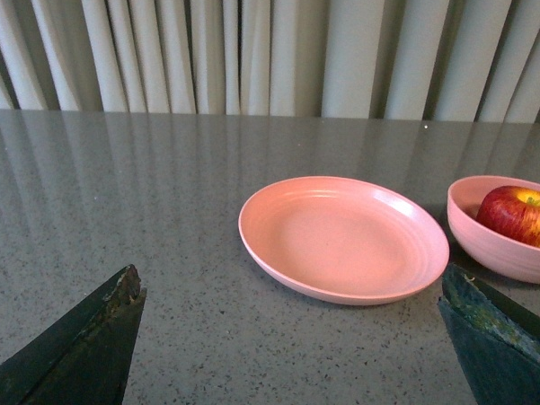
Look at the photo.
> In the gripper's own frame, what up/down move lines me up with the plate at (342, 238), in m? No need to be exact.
0.15 meters down.
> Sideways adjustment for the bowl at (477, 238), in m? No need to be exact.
0.18 meters right.
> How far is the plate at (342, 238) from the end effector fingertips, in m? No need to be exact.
Approx. 0.28 meters.
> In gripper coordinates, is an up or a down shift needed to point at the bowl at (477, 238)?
Down.
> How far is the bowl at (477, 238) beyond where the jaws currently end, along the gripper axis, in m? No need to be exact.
Approx. 0.16 meters.
